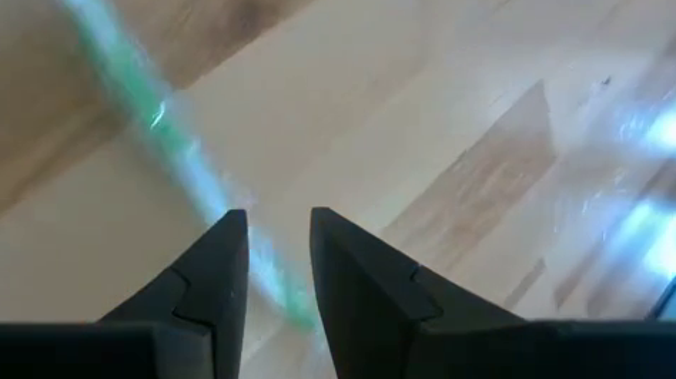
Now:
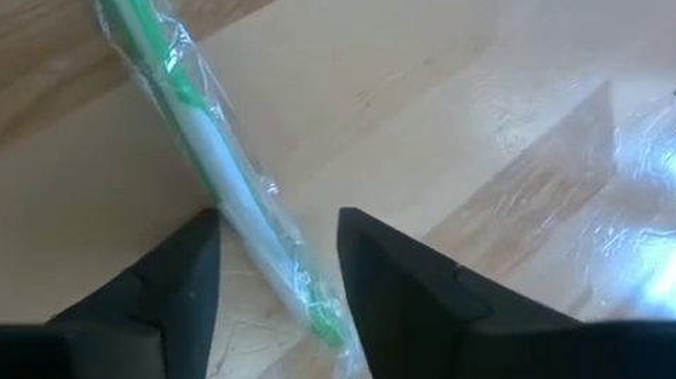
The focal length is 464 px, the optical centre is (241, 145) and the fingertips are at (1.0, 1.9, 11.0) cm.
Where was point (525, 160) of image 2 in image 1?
[470, 155]
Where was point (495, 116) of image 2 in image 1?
[440, 121]
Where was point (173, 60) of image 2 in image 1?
[161, 109]
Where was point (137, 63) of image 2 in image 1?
[129, 115]
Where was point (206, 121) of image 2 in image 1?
[191, 158]
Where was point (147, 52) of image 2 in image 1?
[139, 103]
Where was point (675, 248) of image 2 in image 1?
[621, 216]
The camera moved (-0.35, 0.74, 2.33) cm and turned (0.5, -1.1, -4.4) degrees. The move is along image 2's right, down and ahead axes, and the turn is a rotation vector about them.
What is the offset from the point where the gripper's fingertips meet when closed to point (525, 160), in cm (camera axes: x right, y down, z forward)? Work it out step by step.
In image 1: (470, 155)
Lens distortion: small
With the camera's turn undone = (470, 155) rotated by (-0.5, 1.1, 4.4) degrees = (480, 177)
Parallax in x = 480 - 525 = -45 px
Pixels from centre = 480 - 241 = 239 px
Depth = (focal length * move right - pixels from centre * move ahead) / parallax = (464 * (-0.35) - 239 * 2.33) / (-45) = (-162.4 - 556.87) / (-45) = -719.27 / (-45) = 16.0 cm
Right of the camera = (x - centre x) * depth / focal length = (525 - 241) * 16.0 / 464 = 9.8 cm
Down from the camera = (y - centre y) * depth / focal length = (160 - 145) * 16.0 / 464 = 0.5 cm
From the fingertips = (right, down, depth) - fingertips = (9.8, 0.5, 16.0) - (1.0, 1.9, 11.0) = (8.8, -1.4, 5.0) cm
Between the fingers? no
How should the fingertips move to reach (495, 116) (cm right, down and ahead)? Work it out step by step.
In image 1: (440, 121)
Lens distortion: small
With the camera's turn undone = (440, 121) rotated by (-0.5, 1.1, 4.4) degrees = (452, 141)
Parallax in x = 452 - 495 = -43 px
Pixels from centre = 452 - 241 = 211 px
Depth = (focal length * move right - pixels from centre * move ahead) / parallax = (464 * (-0.35) - 211 * 2.33) / (-43) = (-162.4 - 491.63) / (-43) = -654.03 / (-43) = 15.2 cm
Right of the camera = (x - centre x) * depth / focal length = (495 - 241) * 15.2 / 464 = 8.3 cm
Down from the camera = (y - centre y) * depth / focal length = (116 - 145) * 15.2 / 464 = -0.9 cm
From the fingertips = (right, down, depth) - fingertips = (8.3, -0.9, 15.2) - (1.0, 1.9, 11.0) = (7.3, -2.8, 4.2) cm
Between the fingers? no
